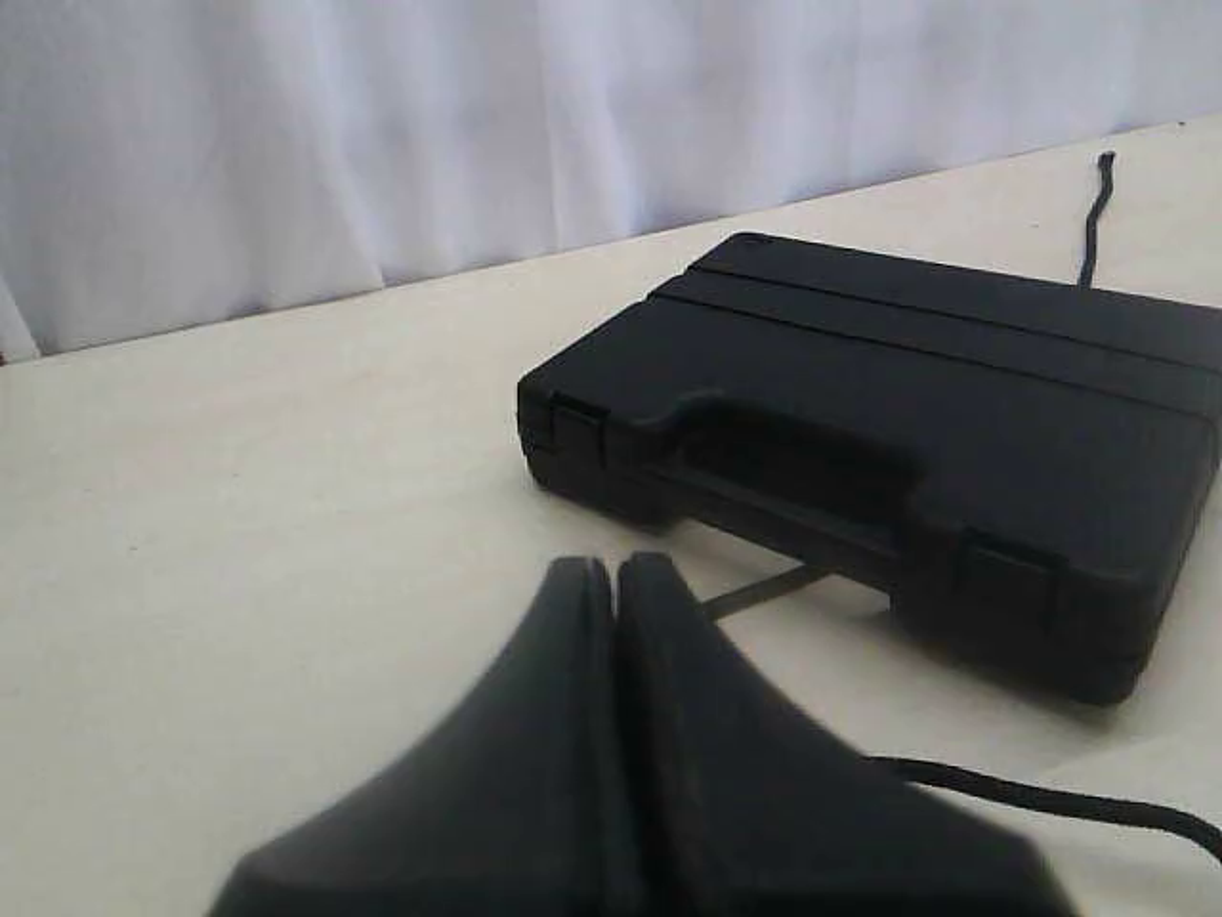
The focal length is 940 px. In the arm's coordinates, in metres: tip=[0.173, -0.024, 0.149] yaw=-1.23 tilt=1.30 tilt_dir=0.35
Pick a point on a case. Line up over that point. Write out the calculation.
Case: at (898, 440)
Going straight down, the gripper lands: below the image
Error right in the image ≈ 0.104 m
Error up in the image ≈ 0.206 m
Image right, in the arm's axes = (cos(yaw), sin(yaw)) = (cos(-1.23), sin(-1.23)) = (0.334, -0.942)
Image up, in the arm's axes = (-sin(yaw), cos(yaw)) = (0.942, 0.334)
Move = error right * image right + error up * image up = 0.104 * (0.334, -0.942) + 0.206 * (0.942, 0.334) = (0.229, -0.029) m
New position = tip + move = (0.173, -0.024) + (0.229, -0.029) = (0.402, -0.053) m
Length of the move = sqrt(0.229^2 + (-0.029)^2) = 0.231 m
Lined up already (within 0.02 m)? 0.231 >= 0.02, so no
